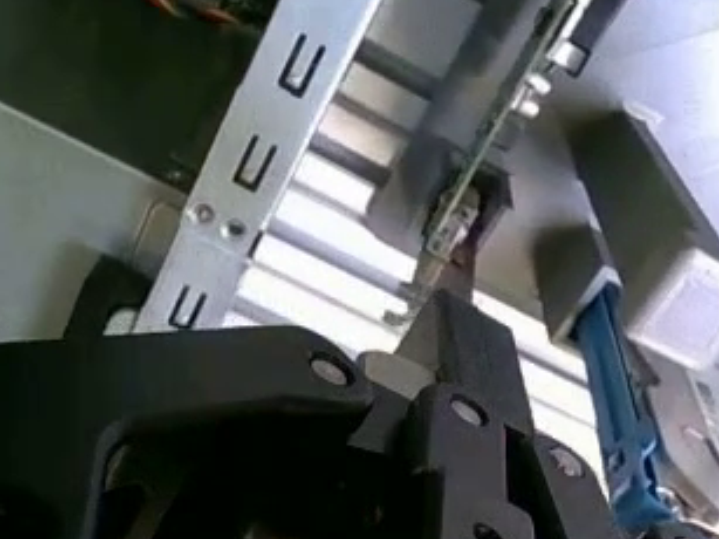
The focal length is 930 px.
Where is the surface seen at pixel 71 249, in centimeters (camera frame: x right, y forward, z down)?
(-6.6, 21.9, -0.4)

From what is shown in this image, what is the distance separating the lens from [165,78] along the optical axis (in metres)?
0.262

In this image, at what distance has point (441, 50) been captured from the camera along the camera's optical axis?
0.350 m

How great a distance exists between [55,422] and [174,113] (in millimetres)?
172

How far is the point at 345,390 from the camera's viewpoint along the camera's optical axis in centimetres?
11.6

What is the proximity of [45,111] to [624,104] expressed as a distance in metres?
0.214

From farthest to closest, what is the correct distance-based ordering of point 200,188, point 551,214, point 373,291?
point 373,291
point 551,214
point 200,188

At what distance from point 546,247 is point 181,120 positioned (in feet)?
0.584

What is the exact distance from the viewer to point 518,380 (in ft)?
0.461

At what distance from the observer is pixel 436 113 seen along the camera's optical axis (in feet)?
1.168

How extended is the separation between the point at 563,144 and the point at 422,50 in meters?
0.063

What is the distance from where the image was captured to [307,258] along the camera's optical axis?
389mm

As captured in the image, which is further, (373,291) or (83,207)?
(373,291)

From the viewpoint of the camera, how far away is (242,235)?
19.8 centimetres

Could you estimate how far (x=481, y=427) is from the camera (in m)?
0.116

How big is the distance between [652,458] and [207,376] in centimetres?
18.9

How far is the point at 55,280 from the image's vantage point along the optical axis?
8.76 inches

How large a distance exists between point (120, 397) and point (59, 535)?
2.2 centimetres

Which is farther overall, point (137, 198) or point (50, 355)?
point (137, 198)

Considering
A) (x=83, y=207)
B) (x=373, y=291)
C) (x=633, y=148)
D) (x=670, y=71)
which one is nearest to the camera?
(x=83, y=207)

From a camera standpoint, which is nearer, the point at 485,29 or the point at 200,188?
the point at 200,188

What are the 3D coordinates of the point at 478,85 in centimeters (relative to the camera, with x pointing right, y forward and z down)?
(4.4, 34.9, -6.7)

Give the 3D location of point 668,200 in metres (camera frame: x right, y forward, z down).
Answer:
(0.090, 0.267, -0.020)
